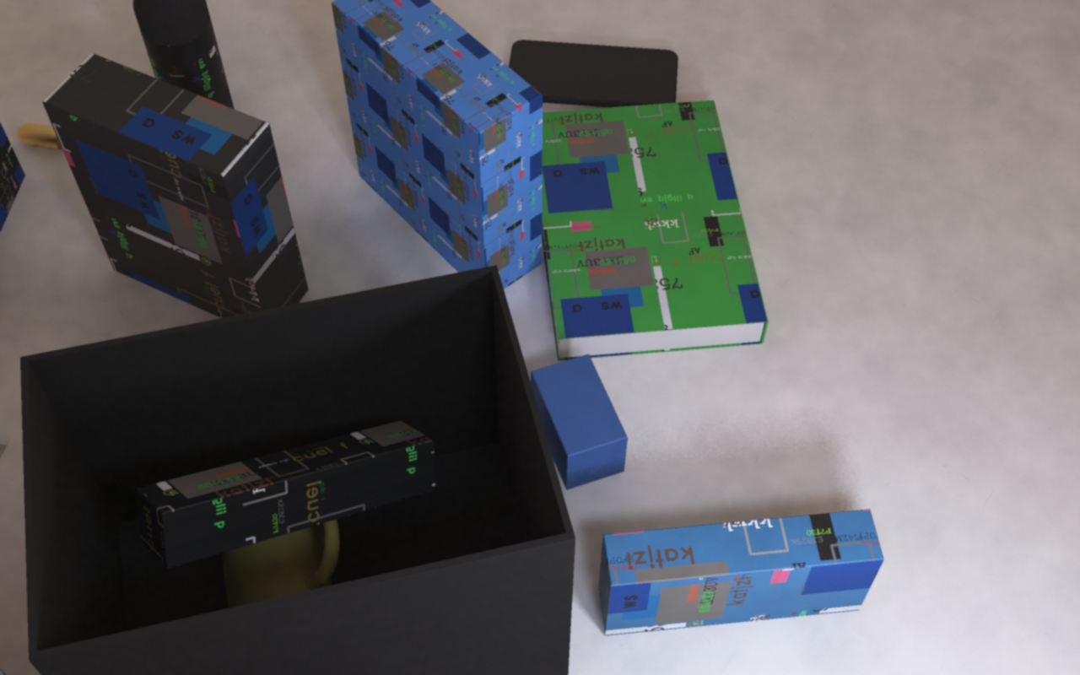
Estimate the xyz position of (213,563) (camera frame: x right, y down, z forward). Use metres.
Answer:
(-0.240, 0.165, 0.974)

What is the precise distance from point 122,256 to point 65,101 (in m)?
0.171

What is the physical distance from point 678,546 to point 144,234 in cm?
48.9

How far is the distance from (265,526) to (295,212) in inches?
15.79

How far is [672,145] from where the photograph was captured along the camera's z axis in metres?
1.173

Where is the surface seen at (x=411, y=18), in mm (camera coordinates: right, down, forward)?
(-98, -244, 1017)

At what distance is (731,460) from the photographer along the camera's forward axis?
102.7 centimetres

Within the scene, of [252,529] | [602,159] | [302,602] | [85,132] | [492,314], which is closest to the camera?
[302,602]

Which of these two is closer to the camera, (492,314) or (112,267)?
(492,314)

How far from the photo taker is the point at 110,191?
102.4cm

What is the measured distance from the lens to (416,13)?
3.346ft

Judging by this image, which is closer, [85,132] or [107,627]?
[107,627]

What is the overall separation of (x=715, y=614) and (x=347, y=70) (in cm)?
51.8

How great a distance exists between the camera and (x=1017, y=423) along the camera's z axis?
3.434 feet

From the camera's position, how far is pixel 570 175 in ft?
3.781

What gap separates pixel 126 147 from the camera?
0.959 meters

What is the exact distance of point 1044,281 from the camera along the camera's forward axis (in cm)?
112.7
